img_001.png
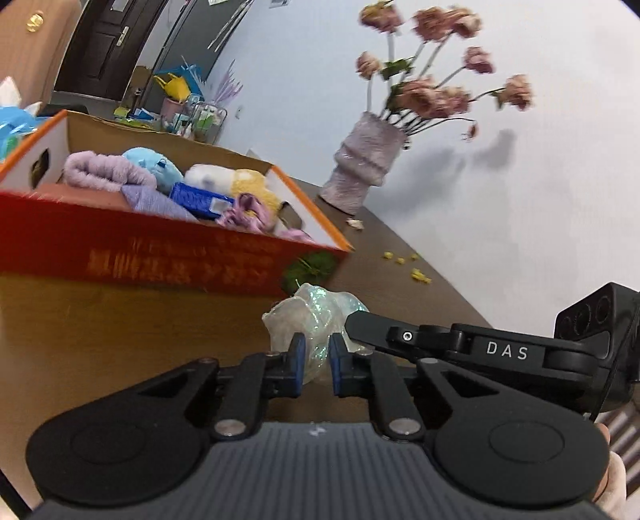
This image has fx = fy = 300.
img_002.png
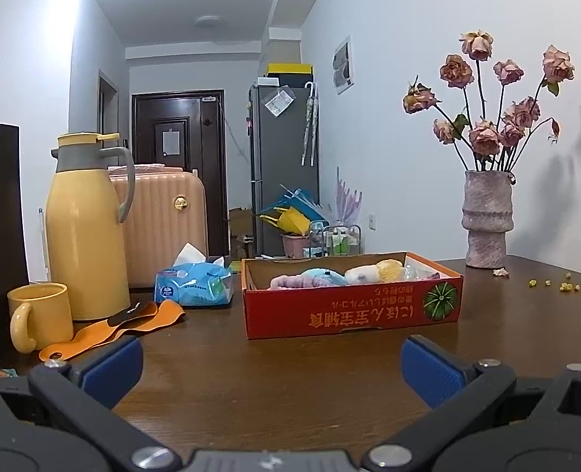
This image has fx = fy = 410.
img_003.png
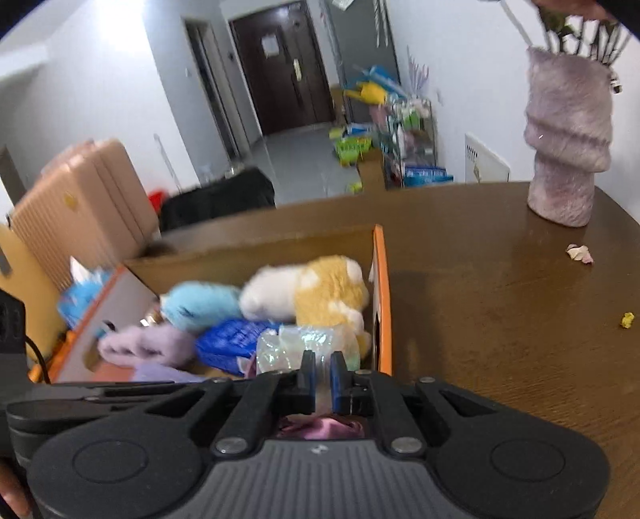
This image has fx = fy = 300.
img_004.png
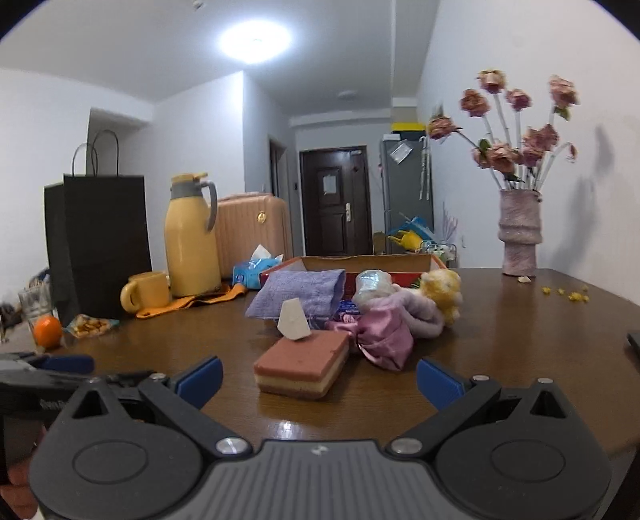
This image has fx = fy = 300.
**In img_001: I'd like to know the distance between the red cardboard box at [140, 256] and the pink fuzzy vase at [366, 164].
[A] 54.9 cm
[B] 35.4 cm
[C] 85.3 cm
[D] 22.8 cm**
[A]

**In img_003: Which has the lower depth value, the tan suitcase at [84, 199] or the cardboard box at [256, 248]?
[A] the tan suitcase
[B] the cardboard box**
[B]

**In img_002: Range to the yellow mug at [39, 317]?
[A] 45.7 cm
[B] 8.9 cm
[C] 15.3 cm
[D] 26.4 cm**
[A]

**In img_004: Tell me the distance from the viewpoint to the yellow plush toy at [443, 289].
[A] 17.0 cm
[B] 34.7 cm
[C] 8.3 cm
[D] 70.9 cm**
[B]

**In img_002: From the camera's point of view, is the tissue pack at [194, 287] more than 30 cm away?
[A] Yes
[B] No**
[A]

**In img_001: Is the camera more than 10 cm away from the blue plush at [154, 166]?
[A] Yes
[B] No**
[A]

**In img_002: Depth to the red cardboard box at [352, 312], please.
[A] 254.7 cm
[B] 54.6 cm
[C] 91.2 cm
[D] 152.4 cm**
[B]

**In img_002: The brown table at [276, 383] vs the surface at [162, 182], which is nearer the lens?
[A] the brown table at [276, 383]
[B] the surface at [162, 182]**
[A]

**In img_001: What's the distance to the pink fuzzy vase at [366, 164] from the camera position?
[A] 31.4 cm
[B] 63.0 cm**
[B]

